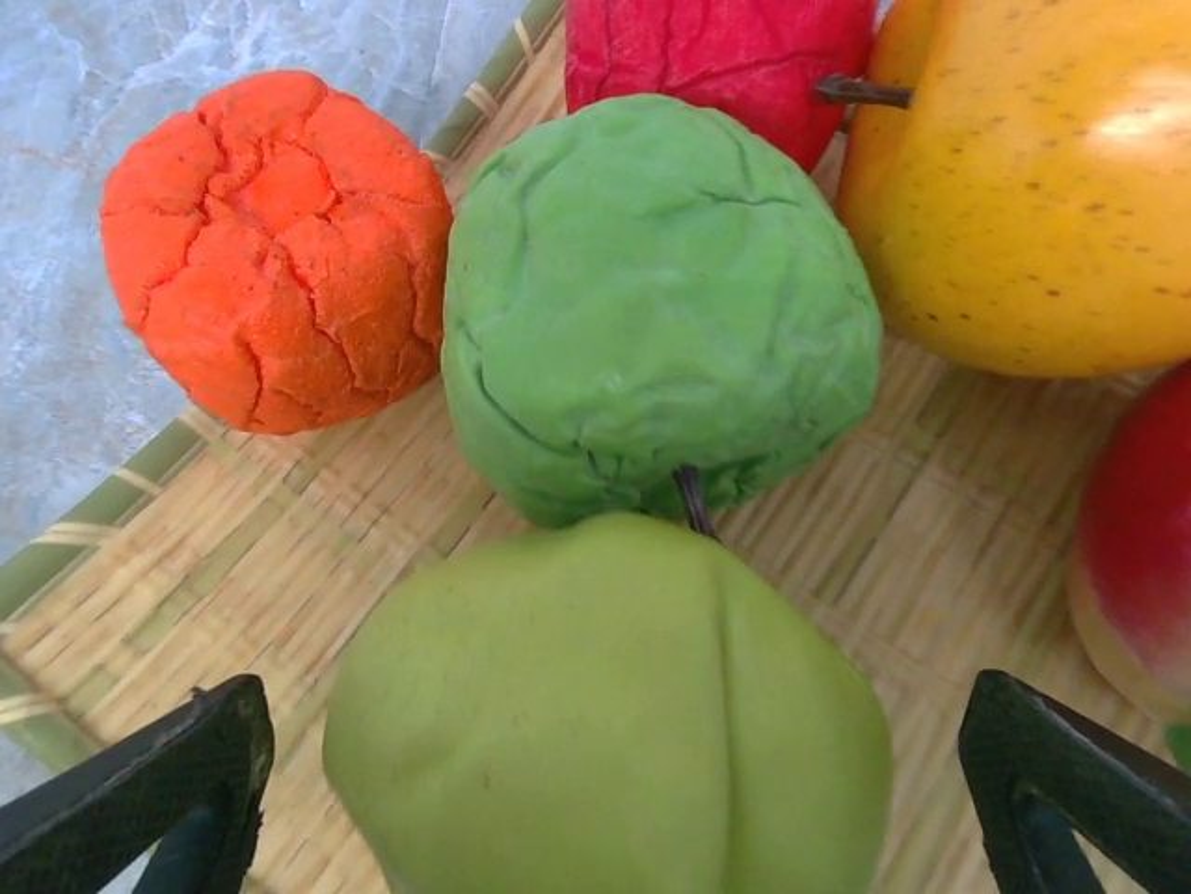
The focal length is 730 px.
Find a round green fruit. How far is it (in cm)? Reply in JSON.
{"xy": [661, 298], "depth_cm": 8.9}
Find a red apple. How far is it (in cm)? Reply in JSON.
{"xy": [1139, 559], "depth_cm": 9.8}
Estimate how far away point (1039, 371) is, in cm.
11.3
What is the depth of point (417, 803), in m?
0.072
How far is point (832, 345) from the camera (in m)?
0.094
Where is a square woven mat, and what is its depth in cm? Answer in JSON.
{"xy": [168, 615], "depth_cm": 14.1}
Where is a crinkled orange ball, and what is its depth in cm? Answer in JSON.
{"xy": [280, 243], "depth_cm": 11.3}
